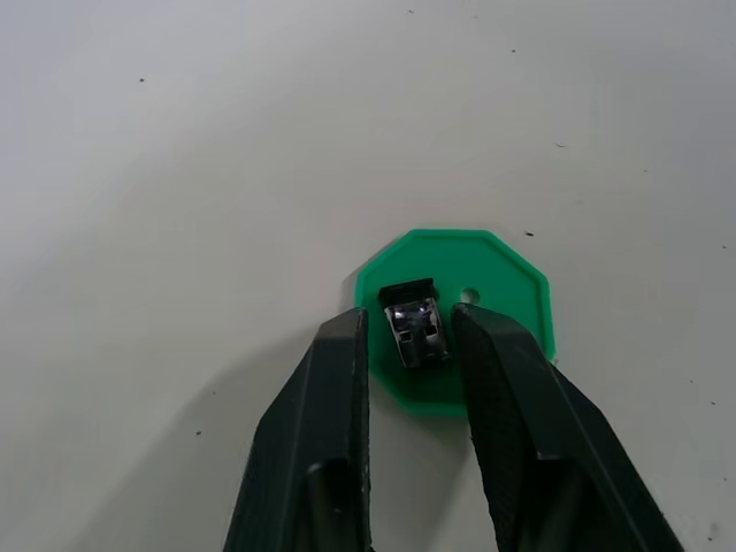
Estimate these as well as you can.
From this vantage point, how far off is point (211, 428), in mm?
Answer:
104
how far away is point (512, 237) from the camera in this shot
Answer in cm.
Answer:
12.0
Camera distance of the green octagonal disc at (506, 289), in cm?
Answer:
11.0
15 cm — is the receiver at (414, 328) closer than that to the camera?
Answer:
yes
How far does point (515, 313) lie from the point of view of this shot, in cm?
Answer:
10.7
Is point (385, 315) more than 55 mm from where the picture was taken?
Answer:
yes
